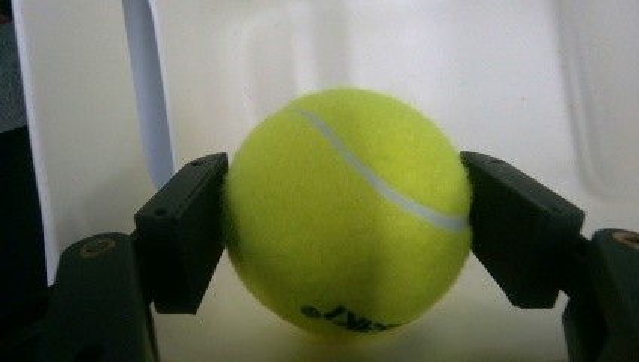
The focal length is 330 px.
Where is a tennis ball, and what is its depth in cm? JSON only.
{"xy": [347, 189], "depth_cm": 7.7}
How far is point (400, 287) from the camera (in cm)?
7.9
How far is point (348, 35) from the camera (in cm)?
21.2
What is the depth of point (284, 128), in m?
0.085
